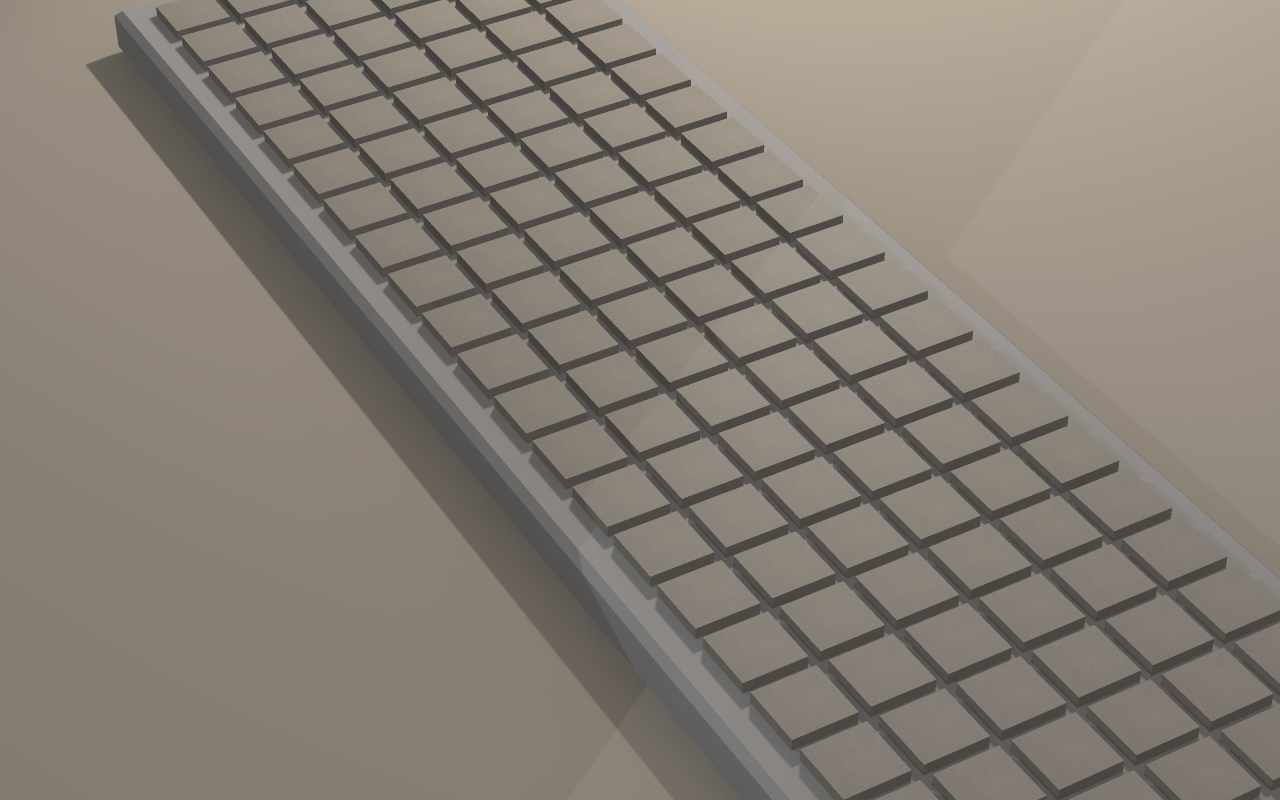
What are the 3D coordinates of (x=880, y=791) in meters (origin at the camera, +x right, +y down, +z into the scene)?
(0.048, 0.077, 0.551)

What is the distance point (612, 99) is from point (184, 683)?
0.23 metres

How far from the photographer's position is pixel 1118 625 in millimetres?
585

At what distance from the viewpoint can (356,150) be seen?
73.7cm

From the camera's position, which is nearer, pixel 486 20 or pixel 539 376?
pixel 539 376

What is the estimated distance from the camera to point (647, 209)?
70.9 cm

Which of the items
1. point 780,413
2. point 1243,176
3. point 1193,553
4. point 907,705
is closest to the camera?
point 907,705

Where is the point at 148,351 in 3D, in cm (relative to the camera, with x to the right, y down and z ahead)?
(-12.2, -1.2, 69.1)

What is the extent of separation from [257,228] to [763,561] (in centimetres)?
20.0

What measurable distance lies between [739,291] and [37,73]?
9.35 inches

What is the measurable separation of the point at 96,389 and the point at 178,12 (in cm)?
15.3

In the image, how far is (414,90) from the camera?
2.477ft

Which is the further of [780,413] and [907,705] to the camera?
[780,413]

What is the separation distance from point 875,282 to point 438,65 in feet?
0.52

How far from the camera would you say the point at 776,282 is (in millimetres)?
683

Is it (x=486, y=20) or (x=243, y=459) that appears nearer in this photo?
(x=243, y=459)

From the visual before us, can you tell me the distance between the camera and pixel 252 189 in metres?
0.73

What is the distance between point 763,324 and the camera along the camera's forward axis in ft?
2.20

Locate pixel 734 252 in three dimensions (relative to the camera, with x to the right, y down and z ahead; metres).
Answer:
(0.024, -0.037, 0.694)

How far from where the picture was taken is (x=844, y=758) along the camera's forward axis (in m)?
0.56

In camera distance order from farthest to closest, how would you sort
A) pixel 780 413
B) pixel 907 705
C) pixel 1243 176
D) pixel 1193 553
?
pixel 1243 176 > pixel 780 413 > pixel 1193 553 > pixel 907 705

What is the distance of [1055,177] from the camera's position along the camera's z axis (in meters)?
0.75

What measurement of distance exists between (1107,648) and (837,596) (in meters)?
0.06
